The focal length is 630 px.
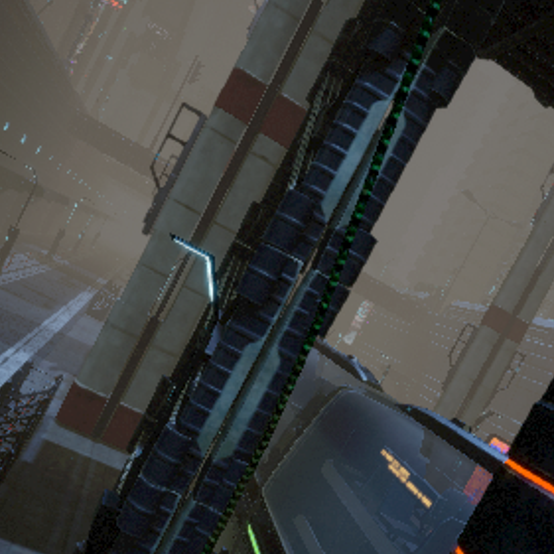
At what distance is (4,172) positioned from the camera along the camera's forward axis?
4143cm

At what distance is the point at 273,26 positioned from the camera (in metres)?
16.7

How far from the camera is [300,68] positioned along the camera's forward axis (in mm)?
16862

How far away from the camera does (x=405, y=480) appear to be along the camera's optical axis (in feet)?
25.9

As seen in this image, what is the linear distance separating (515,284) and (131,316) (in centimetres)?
2028

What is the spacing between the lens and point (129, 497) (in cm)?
702

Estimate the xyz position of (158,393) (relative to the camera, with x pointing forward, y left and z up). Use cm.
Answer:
(953, 180, -183)

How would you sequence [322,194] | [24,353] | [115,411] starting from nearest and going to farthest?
1. [322,194]
2. [115,411]
3. [24,353]

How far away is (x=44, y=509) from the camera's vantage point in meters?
11.6

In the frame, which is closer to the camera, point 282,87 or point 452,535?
point 452,535

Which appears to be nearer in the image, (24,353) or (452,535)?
(452,535)

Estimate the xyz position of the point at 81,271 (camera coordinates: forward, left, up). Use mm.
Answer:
(54489, 16495, 93)

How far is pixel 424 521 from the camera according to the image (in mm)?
9660

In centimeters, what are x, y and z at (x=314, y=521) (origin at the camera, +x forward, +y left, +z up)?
(1087, -68, -445)

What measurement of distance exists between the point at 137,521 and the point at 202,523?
0.74 m

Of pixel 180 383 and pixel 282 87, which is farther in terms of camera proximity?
pixel 282 87

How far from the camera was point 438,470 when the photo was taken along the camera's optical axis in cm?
2974

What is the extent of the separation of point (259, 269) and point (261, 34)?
11233 mm

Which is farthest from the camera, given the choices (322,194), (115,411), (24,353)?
(24,353)

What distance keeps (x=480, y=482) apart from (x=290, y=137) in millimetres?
36327

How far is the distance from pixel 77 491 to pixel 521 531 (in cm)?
1362

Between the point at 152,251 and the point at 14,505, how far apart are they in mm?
7273

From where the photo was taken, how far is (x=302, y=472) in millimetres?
11745
